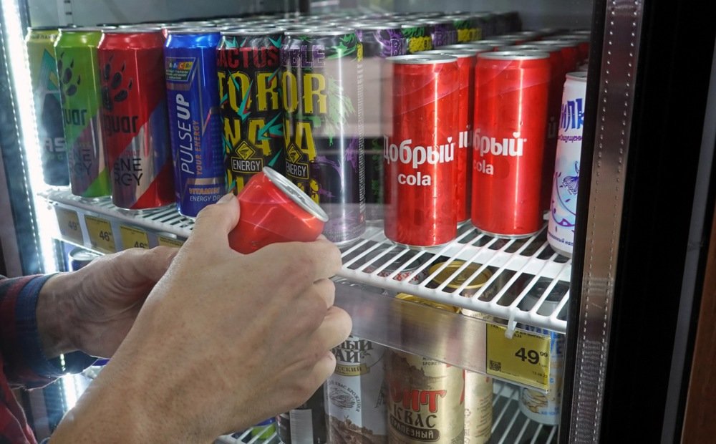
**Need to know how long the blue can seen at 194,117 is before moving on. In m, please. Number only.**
0.160

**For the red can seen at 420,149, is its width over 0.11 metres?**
Nope

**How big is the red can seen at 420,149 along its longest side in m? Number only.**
0.148

